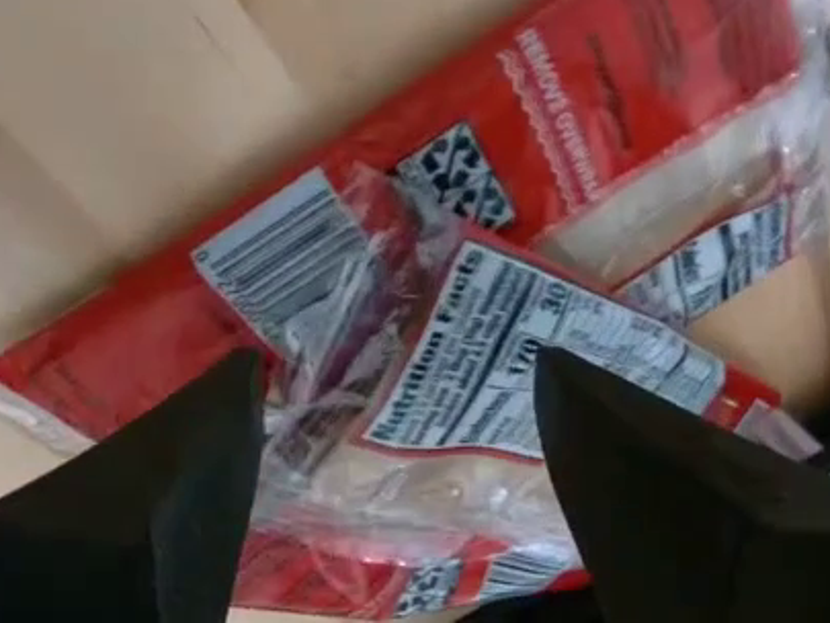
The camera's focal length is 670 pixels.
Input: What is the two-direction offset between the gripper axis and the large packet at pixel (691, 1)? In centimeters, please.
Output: right: 6 cm and up: 6 cm
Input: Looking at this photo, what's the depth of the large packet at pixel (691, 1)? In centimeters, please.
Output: 13 cm
